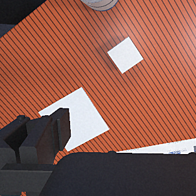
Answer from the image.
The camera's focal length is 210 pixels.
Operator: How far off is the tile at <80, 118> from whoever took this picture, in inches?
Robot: 17.1 in.
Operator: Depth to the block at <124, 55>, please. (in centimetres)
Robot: 34.8 cm.
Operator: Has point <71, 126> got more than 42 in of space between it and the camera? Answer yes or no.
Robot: No.
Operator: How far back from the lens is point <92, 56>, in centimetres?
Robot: 39.8 cm.
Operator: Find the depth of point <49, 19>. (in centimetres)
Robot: 38.9 cm.
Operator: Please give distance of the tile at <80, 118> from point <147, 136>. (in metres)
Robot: 0.144 m.
